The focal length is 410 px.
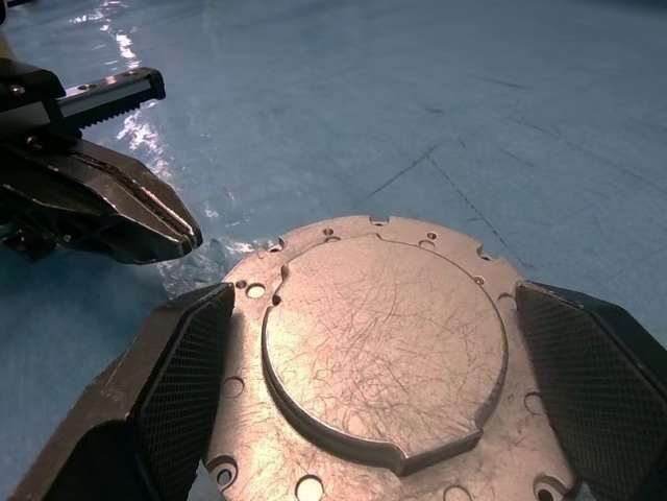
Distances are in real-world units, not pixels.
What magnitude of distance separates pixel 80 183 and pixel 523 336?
130 millimetres

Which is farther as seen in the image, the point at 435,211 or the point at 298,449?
the point at 435,211

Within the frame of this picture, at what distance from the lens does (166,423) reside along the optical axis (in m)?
0.065

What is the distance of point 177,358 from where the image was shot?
71 millimetres

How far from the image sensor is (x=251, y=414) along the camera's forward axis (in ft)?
0.278

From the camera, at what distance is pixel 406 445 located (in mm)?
74

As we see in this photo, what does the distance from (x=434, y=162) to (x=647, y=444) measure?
0.178m

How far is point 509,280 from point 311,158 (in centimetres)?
15.5

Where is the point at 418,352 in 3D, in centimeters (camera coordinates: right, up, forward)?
(1.9, -2.1, 8.8)

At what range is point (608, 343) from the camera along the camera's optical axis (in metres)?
0.068

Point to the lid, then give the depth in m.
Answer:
(380, 346), 0.090 m

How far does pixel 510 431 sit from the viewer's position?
8.0cm

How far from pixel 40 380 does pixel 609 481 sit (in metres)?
0.165

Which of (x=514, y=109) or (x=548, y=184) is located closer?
(x=548, y=184)

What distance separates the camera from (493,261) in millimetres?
114

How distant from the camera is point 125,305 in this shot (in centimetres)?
16.3

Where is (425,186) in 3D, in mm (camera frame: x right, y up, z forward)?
(49, 33, 207)

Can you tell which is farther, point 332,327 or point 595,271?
point 595,271
